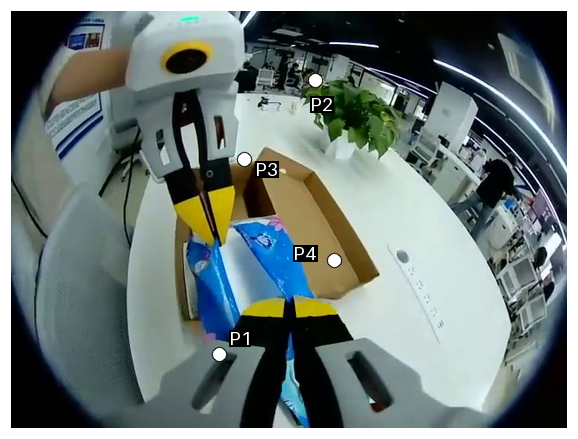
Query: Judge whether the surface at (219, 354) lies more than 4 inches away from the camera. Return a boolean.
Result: False
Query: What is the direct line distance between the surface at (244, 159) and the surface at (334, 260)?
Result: 16.0 inches.
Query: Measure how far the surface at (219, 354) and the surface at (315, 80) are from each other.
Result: 264.0 inches.
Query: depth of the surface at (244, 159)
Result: 21.1 inches.
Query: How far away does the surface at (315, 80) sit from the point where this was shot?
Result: 190.4 inches.
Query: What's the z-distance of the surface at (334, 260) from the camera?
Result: 11.8 inches.
